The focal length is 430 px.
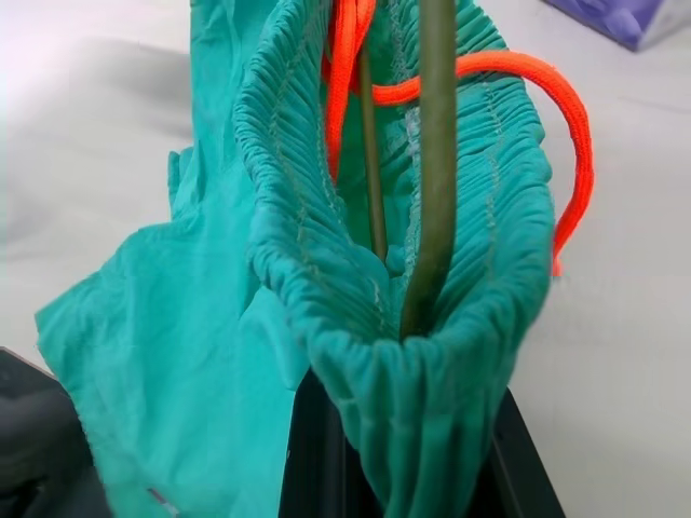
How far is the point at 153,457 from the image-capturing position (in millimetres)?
194

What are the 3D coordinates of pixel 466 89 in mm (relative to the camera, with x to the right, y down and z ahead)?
(30, -40, 101)

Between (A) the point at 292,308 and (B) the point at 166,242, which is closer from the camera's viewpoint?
(A) the point at 292,308

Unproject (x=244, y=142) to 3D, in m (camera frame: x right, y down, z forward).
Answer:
(-0.020, -0.024, 0.089)

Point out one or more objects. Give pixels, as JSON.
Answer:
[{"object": "orange drawstring", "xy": [557, 85]}]

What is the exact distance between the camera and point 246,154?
0.086 meters

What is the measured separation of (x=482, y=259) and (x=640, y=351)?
0.260 meters

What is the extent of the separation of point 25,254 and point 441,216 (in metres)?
0.359

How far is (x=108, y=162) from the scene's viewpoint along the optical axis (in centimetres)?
35.5

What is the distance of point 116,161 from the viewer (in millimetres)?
354

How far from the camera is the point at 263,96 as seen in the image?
0.320ft

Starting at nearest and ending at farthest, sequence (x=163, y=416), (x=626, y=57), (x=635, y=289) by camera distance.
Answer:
(x=163, y=416) → (x=635, y=289) → (x=626, y=57)

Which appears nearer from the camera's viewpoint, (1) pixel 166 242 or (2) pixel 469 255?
(2) pixel 469 255

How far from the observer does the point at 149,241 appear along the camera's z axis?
23.6 cm

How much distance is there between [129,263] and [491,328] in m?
0.214

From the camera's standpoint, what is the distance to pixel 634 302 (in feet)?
0.910

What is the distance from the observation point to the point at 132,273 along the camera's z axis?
0.227 m

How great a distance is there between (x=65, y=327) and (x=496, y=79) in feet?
0.750
